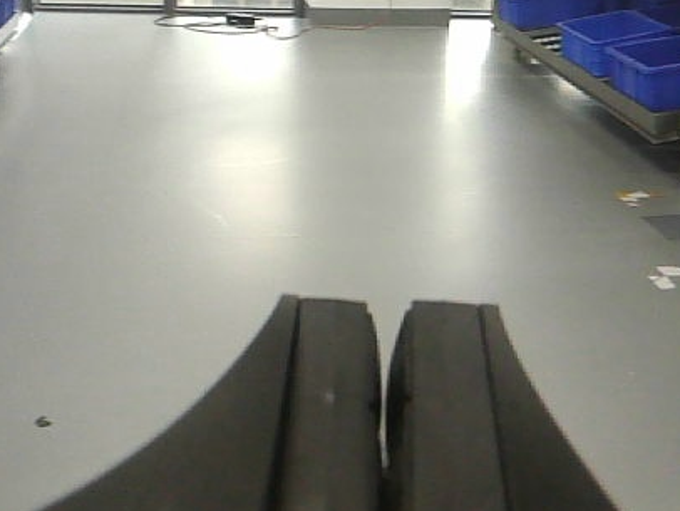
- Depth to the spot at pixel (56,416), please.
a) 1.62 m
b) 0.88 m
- a) 1.62 m
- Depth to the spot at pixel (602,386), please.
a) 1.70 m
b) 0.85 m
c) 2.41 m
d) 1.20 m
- a) 1.70 m
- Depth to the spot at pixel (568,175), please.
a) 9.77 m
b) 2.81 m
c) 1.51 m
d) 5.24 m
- b) 2.81 m
